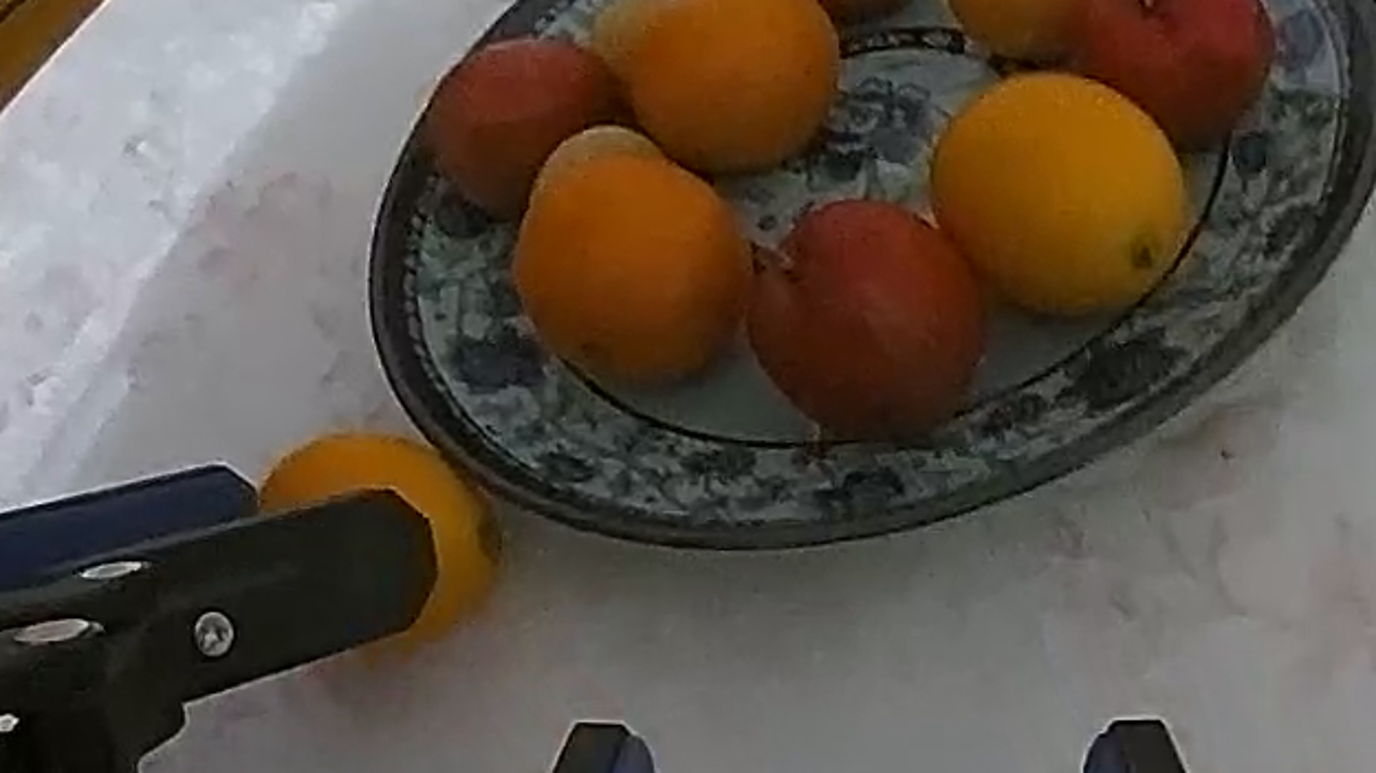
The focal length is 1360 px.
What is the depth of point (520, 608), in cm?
19.8
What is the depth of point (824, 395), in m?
0.18
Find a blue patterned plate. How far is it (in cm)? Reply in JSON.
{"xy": [710, 467], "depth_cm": 19.3}
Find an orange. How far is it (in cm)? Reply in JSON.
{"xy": [1064, 199], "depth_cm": 17.5}
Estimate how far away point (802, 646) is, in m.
0.18
